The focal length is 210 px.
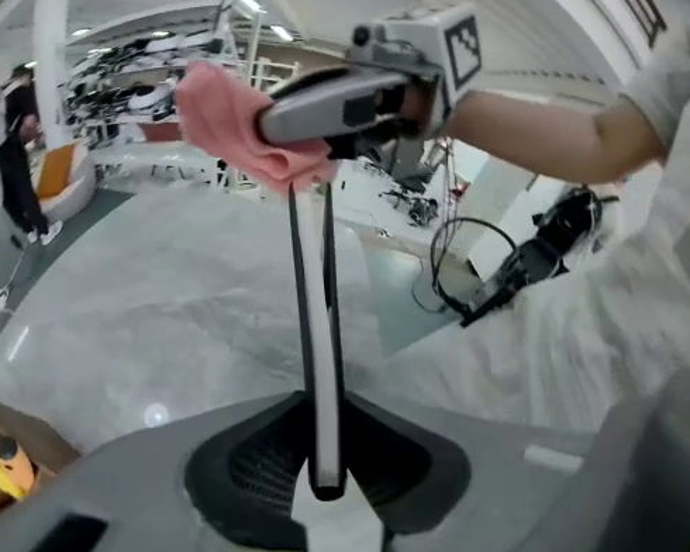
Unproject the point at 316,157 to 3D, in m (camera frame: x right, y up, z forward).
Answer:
(-0.019, 0.085, 0.140)

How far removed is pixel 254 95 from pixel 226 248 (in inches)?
12.83

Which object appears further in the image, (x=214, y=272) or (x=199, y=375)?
(x=214, y=272)

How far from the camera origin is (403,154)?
0.612ft

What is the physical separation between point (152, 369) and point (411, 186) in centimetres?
378.6

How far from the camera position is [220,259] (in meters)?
0.343

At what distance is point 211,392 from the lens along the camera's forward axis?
0.673 feet

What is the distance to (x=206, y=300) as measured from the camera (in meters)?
0.282

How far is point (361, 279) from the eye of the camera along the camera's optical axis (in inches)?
17.18

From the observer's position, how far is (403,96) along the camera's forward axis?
0.134 metres

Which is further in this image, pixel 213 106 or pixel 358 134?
pixel 358 134

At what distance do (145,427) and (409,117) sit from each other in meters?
0.404

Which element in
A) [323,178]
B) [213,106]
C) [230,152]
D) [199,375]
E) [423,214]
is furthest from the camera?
[423,214]

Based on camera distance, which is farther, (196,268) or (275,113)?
(196,268)

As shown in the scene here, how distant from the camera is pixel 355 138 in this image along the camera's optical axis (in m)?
0.159

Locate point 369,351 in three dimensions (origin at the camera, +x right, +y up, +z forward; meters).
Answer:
(0.040, -0.117, 0.321)

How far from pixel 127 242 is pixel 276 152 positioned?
403mm

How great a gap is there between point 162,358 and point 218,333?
83 mm

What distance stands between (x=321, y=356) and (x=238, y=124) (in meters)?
0.136

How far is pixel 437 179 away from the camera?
345.1 centimetres

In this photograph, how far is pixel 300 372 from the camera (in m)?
0.264

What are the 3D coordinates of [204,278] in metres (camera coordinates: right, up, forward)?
(-0.230, -0.002, 0.307)

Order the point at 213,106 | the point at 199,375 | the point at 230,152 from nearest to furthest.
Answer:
the point at 213,106
the point at 230,152
the point at 199,375
